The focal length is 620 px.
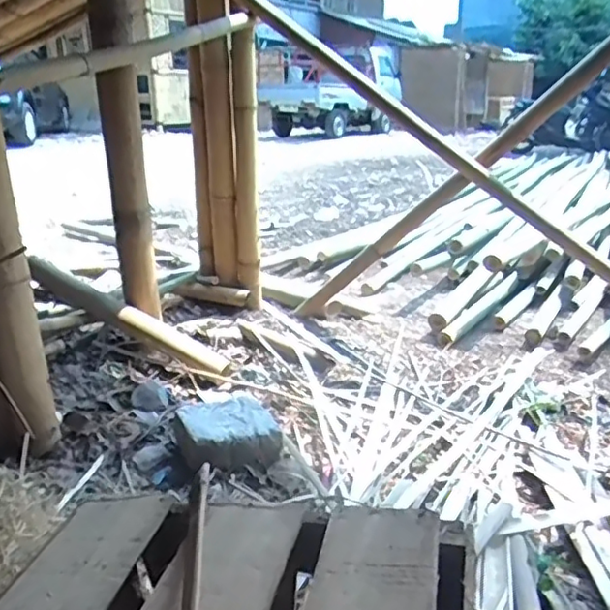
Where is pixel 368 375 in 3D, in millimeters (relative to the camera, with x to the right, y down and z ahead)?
(181, 200, 1753)

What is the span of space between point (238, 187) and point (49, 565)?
5.427 feet

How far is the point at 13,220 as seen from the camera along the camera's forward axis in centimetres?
118.5

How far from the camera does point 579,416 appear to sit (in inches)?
62.50

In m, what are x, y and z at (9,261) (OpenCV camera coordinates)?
(-0.568, -0.083, 1.188)

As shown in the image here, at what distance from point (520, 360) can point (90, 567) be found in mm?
1588

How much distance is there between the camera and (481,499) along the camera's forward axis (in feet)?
3.91

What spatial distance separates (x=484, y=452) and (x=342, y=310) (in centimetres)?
95.9

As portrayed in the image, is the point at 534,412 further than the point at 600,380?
No

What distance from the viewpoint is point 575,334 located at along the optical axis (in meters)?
2.05

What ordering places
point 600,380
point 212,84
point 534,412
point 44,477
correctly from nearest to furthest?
point 44,477 < point 534,412 < point 600,380 < point 212,84

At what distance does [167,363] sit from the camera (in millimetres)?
1734

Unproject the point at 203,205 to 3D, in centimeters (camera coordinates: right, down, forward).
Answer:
(-35.4, -34.7, 215.4)

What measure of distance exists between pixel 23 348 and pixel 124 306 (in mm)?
507

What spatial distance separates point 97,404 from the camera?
1545mm

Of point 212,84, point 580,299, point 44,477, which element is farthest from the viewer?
point 580,299

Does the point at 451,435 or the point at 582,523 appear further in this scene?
the point at 451,435

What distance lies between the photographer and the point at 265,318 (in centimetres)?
211.4

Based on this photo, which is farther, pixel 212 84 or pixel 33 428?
pixel 212 84

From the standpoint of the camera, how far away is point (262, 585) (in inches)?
18.65

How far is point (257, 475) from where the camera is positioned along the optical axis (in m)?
1.28

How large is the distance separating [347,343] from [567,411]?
677mm

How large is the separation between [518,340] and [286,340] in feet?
2.66
